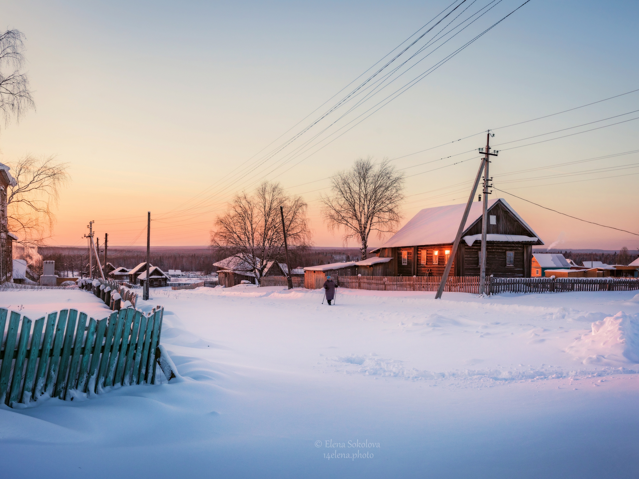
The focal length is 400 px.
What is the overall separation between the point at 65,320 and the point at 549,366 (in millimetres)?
8026

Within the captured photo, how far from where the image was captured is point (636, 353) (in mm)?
8009

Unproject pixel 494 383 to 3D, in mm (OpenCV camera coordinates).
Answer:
(2884, 2375, 6537)

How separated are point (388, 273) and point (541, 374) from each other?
34.2 meters

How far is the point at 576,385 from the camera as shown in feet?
20.0

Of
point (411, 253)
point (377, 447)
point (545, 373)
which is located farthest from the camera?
point (411, 253)

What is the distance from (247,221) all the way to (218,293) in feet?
45.1

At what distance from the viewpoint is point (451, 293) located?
25.2m

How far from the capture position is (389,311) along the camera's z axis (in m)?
17.4

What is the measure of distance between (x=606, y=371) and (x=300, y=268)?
219 ft

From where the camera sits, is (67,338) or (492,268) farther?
(492,268)

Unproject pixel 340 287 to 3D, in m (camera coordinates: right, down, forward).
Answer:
(1.94, 4.41, 36.95)

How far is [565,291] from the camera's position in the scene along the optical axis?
87.4ft

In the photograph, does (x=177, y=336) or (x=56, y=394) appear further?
(x=177, y=336)

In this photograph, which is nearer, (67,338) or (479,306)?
(67,338)

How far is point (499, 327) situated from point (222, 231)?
1681 inches

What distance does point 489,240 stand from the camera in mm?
31866

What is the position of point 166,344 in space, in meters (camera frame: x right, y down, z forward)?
(-3.35, 2.29, 8.77)

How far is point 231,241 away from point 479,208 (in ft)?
98.4

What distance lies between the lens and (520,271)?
3406 cm

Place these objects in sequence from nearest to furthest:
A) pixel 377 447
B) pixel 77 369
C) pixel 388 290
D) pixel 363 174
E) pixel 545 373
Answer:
1. pixel 377 447
2. pixel 77 369
3. pixel 545 373
4. pixel 388 290
5. pixel 363 174

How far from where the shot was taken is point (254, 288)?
4398 cm

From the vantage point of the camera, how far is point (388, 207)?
46106 mm
